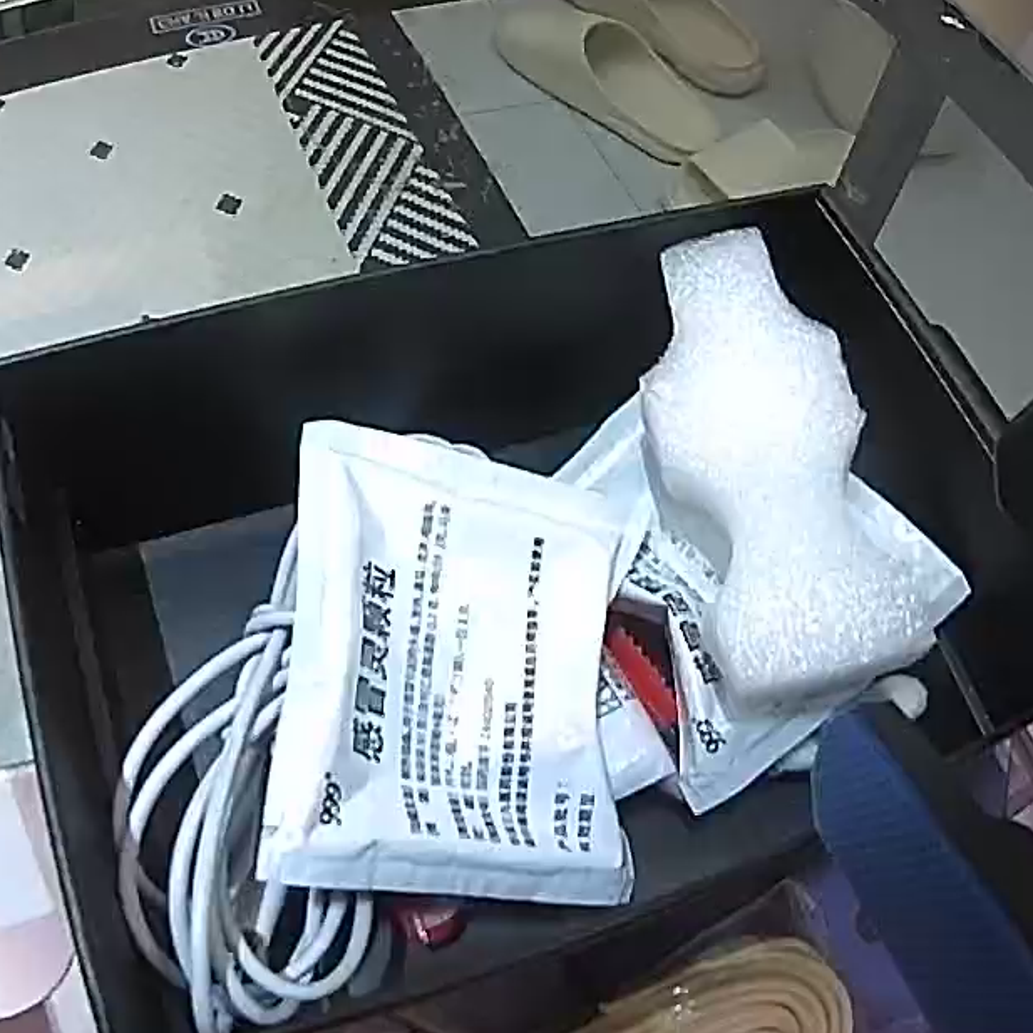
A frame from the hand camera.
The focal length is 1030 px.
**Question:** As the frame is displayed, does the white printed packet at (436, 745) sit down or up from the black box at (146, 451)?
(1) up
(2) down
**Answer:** 2

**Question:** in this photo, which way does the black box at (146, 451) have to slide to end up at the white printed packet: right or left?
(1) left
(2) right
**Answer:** 2

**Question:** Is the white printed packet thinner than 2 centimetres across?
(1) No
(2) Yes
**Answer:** 1

